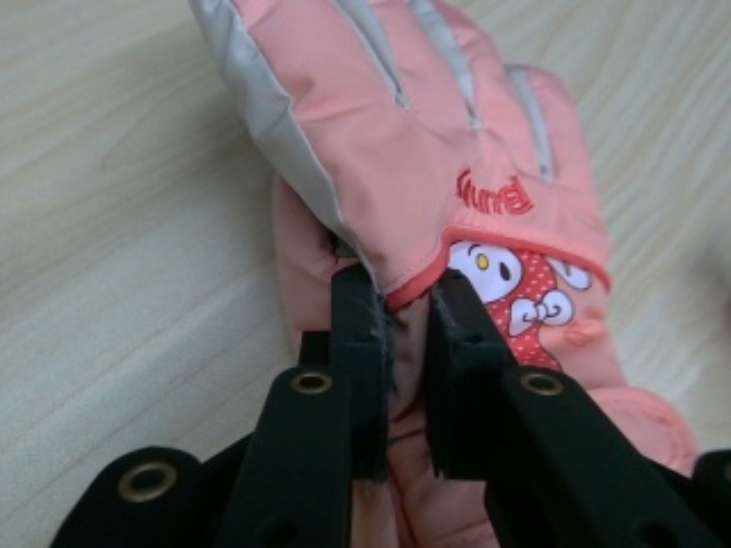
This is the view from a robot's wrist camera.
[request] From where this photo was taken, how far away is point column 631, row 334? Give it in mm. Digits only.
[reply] 154
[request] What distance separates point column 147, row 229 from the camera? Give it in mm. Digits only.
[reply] 135
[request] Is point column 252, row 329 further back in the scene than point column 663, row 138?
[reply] No
